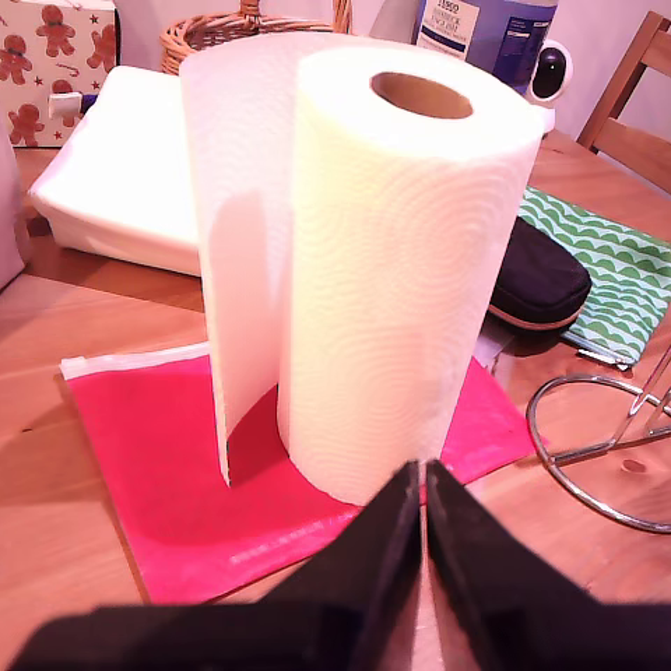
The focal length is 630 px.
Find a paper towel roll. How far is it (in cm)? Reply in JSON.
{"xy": [408, 150], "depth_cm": 20.7}
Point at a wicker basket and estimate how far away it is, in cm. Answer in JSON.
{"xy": [197, 34], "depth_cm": 57.0}
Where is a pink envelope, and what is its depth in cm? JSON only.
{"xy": [206, 537], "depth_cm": 31.4}
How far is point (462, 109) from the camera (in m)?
0.25
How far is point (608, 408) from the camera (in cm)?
46.9
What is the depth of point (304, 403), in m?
0.31
